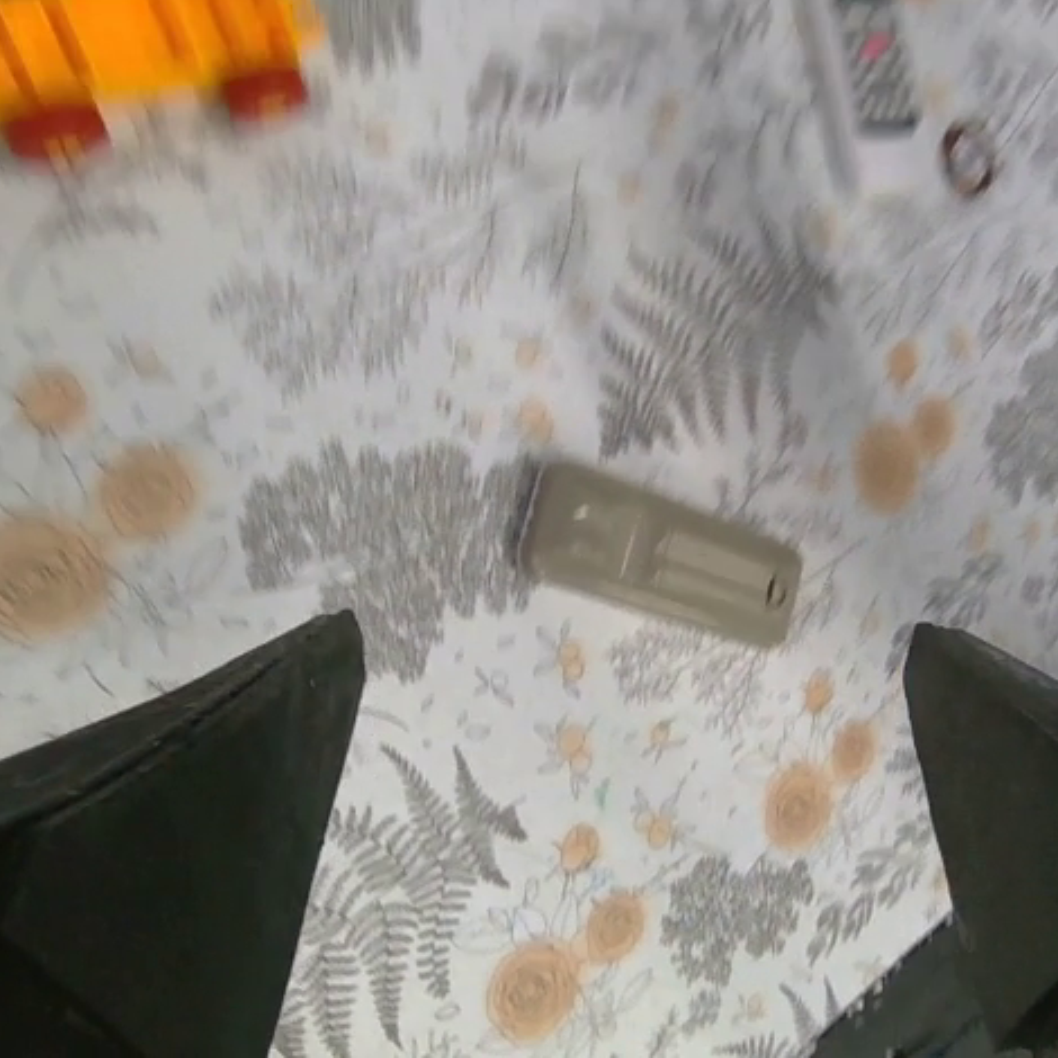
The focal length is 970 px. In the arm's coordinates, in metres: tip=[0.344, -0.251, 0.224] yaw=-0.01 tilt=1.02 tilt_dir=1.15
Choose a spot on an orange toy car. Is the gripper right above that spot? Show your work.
Orange toy car: pixel (50, 46)
Spot straight below the gripper: (290, 590)
Offset right in the picture ≈ -0.076 m
Offset up in the picture ≈ 0.161 m
Picture right, in the arm's axes = (cos(yaw), sin(yaw)) = (cos(-0.01), sin(-0.01)) = (1.000, -0.010)
Picture up, in the arm's axes = (-sin(yaw), cos(yaw)) = (0.010, 1.000)
Move = offset right * picture right + offset up * picture up = -0.076 * (1.000, -0.010) + 0.161 * (0.010, 1.000) = (-0.074, 0.162) m
Target = tip + move = (0.344, -0.251) + (-0.074, 0.162) = (0.270, -0.089) m
Distance to move = sqrt((-0.074)^2 + 0.162^2) = 0.178 m
Lined up (within 0.02 m)? 0.178 >= 0.02, so no
